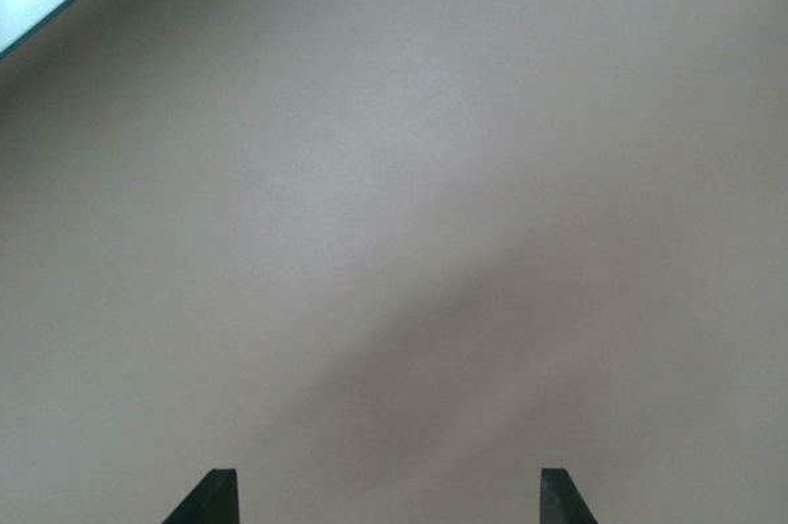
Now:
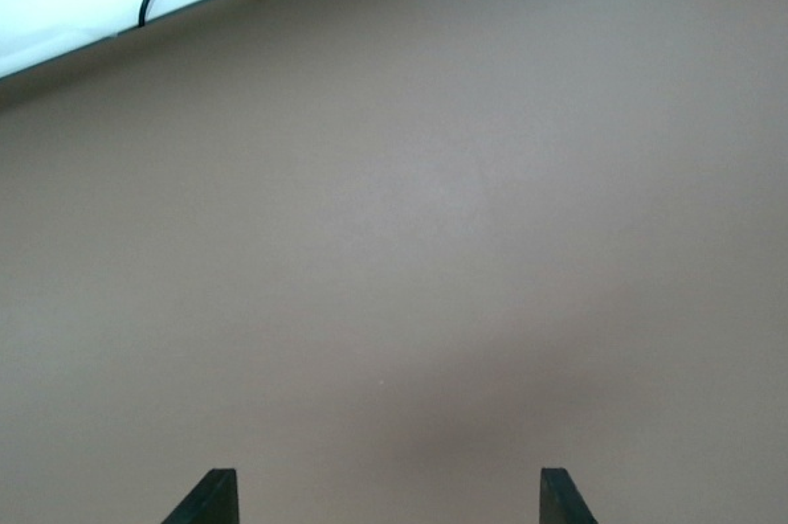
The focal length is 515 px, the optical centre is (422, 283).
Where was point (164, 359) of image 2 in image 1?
[194, 448]
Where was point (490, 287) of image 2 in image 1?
[527, 232]
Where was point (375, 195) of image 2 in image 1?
[365, 175]
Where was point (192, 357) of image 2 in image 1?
[226, 434]
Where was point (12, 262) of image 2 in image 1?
out of view
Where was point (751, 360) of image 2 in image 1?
out of view
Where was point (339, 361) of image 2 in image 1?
[393, 373]
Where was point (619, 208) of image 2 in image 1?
[633, 97]
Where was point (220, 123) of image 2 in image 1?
[148, 156]
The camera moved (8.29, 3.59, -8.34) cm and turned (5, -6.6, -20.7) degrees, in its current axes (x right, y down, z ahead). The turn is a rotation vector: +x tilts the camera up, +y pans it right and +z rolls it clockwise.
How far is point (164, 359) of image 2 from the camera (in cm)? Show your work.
Match in image 1: (194, 448)
Lens distortion: small
With the camera's turn undone = (194, 448) rotated by (-5, 6.6, 20.7) degrees = (207, 409)
Parallax in y = 409 − 359 = 50 px
Pixels from centre = 409 − 283 = 126 px
Depth = (focal length × move down − pixels from centre × move ahead) ÷ parallax = (515 × 3.59 − 126 × (-8.34)) ÷ 50 = (1848.85 − (-1050.84)) ÷ 50 = 2899.69 ÷ 50 = 58.0 cm
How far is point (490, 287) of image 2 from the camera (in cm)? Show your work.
Match in image 1: (527, 232)
Lens distortion: small
With the camera's turn undone = (527, 232) rotated by (-5, 6.6, 20.7) degrees = (593, 328)
Parallax in x = 593 − 490 = 103 px
Pixels from centre = 593 − 422 = 171 px
Depth = (focal length × move right − pixels from centre × move ahead) ÷ parallax = (515 × 8.29 − 171 × (-8.34)) ÷ 103 = (4269.35 − (-1426.14)) ÷ 103 = 5695.49 ÷ 103 = 55.3 cm
